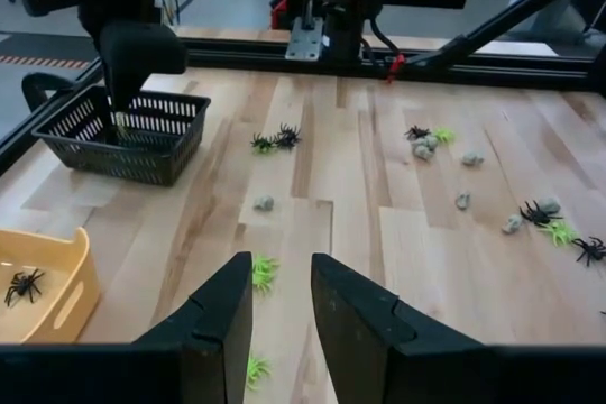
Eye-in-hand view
Measured at the fingertips, my distance to the small black plastic spider located at (536, 217) is 13.5 inches.
The left-right offset of the green spider located at (562, 233) with respect to the end effector is 10.5 inches to the right.
The approach depth from the fingertips to the green spider located at (562, 233) is about 7.7 inches.
